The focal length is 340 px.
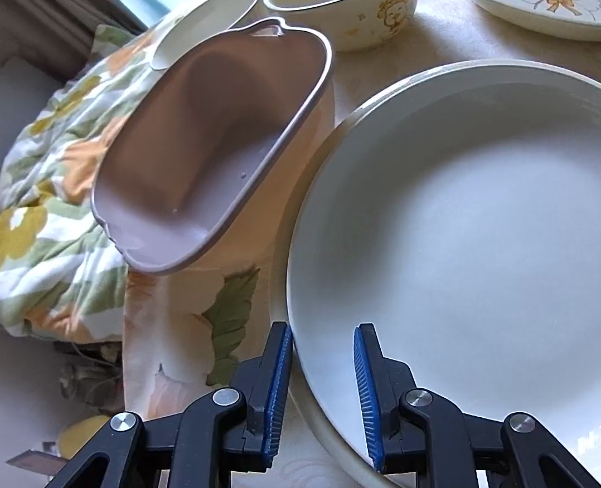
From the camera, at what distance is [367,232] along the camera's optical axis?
14.6 centimetres

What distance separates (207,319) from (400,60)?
7.98 inches

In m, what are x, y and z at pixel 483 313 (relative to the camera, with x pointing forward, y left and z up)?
(0.123, -0.073, -0.028)

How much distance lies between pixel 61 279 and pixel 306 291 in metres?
0.70

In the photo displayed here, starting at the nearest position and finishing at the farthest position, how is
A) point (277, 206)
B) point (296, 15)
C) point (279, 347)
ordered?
point (279, 347) → point (277, 206) → point (296, 15)

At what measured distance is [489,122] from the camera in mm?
139

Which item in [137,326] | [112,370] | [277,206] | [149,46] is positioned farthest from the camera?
[112,370]

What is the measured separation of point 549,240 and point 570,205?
0.02 metres

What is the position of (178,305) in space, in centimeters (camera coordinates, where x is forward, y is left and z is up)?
(20.4, 7.7, -3.8)

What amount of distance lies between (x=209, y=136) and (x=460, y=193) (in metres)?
0.18

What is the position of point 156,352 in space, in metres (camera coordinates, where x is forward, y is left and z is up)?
(0.199, 0.093, -0.068)

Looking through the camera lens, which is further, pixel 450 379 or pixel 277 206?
pixel 277 206

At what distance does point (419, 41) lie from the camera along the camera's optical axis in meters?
0.20

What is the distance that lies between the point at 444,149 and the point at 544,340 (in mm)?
96

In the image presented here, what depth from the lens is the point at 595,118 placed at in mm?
106

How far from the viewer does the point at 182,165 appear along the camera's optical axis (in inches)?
9.36

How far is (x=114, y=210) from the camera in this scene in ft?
0.65

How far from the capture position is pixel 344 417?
0.11 metres

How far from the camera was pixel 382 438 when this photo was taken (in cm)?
6.7

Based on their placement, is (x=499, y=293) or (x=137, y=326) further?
(x=137, y=326)

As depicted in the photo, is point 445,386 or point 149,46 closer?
point 445,386

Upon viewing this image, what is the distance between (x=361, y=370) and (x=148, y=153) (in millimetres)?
205

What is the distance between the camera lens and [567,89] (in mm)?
111
